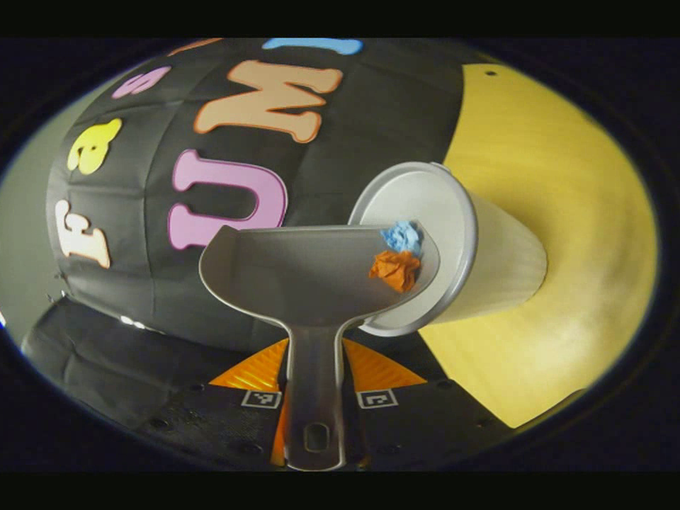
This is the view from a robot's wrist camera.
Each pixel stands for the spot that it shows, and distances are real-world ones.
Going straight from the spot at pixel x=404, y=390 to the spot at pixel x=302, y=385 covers 4.6 cm.
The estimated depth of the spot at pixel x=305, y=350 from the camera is 10.1 cm.
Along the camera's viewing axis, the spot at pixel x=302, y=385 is 8.5 cm out.
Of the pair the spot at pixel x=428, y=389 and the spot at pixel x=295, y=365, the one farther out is the spot at pixel x=295, y=365.
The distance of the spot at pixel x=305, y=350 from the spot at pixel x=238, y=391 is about 4.4 cm.
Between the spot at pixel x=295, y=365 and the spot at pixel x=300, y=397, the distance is 1.9 cm.
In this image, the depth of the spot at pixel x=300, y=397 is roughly 7.9 cm.
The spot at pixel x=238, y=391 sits 6.1 cm from the camera.
